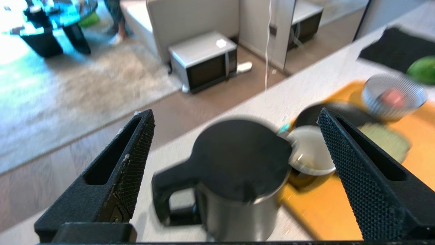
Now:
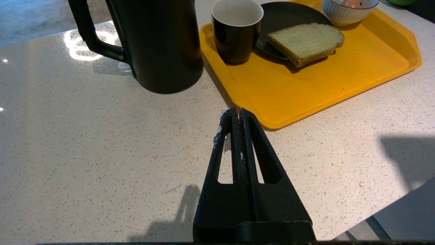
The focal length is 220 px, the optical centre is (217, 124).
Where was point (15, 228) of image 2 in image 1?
out of view
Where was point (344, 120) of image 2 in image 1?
out of view
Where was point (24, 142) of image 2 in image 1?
out of view
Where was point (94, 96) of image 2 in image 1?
out of view
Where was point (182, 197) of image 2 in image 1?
out of view
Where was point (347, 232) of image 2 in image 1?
out of view
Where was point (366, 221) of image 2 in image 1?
out of view
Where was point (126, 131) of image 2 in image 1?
out of view
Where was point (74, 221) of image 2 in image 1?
out of view
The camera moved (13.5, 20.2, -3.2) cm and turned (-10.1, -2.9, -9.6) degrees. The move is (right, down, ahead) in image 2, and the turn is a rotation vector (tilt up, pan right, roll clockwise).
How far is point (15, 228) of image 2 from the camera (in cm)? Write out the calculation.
In image 1: out of view, so can't triangulate
Depth by eye ≈ 29.2 cm
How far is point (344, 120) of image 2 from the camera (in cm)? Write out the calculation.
In image 1: out of view, so can't triangulate
Depth by eye ≈ 38.6 cm
